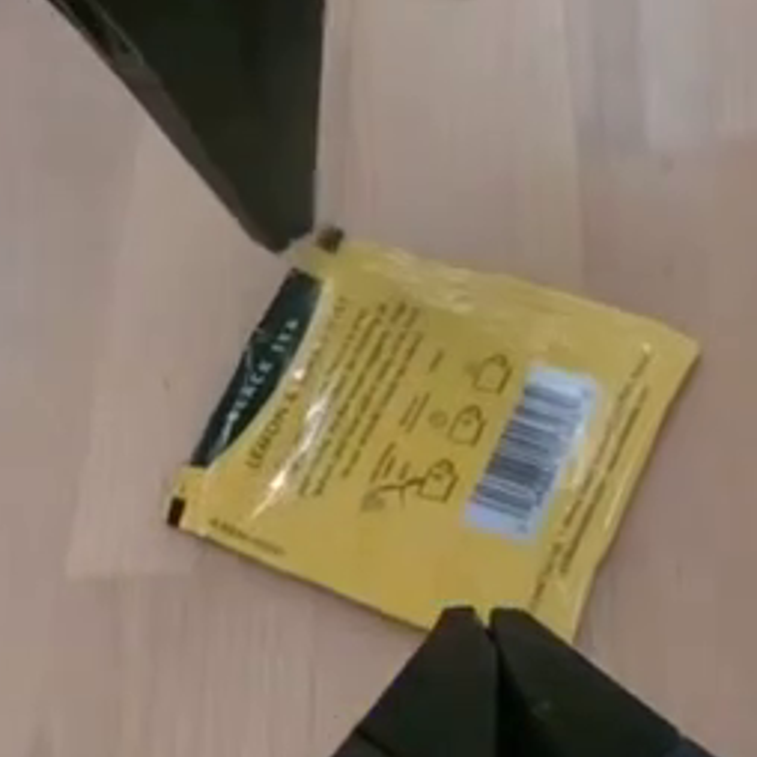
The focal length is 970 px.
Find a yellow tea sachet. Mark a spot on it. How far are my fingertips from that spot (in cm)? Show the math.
Where the fingertips would meet: at (473, 675), depth ≈ 10.9 cm
Yellow tea sachet: at (418, 460), depth ≈ 16.1 cm
Forward = object depth - fingertip depth = 16.1 - 10.9 = 5.2 cm
Right of the fingertips ≈ -0.4 cm
Down from the fingertips ≈ -2.7 cm
Distance = √(forward² + right² + down²) = √(5.2² + (-0.4)² + (-2.7)²) = 5.9 cm
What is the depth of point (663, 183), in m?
0.181
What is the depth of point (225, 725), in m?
0.153
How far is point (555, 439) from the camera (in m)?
0.160
